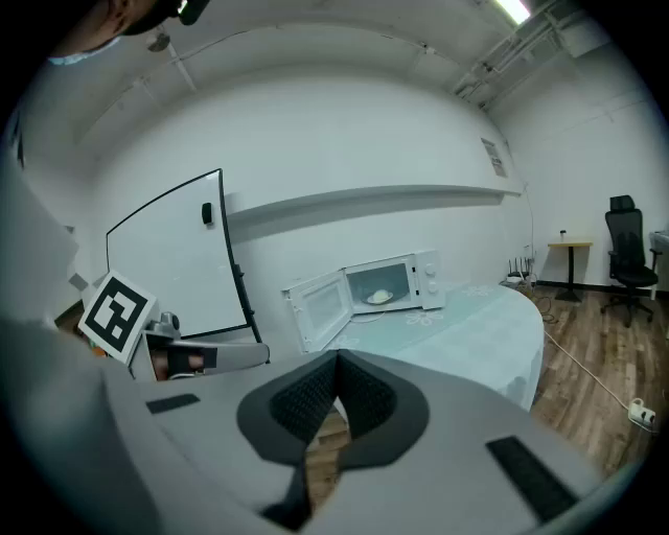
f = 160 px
Prompt: What distance is the spot at pixel (371, 160) from the camera at? (in millimeters) Reply in plain English.
Response: The spot at pixel (371, 160) is at a depth of 1007 mm.

Prompt: What's the distance from my viewpoint to the spot at pixel (308, 255)? (in millimeters) Reply in plain English.
Response: The camera sees the spot at pixel (308, 255) at a depth of 1102 mm.

Prompt: The spot at pixel (471, 175): less than 500 mm from camera?
Response: No

Prompt: What distance separates the spot at pixel (451, 200) from the camera? (in millimeters) Reply in plain English.
Response: The spot at pixel (451, 200) appears at a camera distance of 1327 mm.

Prompt: What's the z-distance of the spot at pixel (310, 202) from the camera? (in millimeters) Reply in plain English.
Response: The spot at pixel (310, 202) appears at a camera distance of 1052 mm.

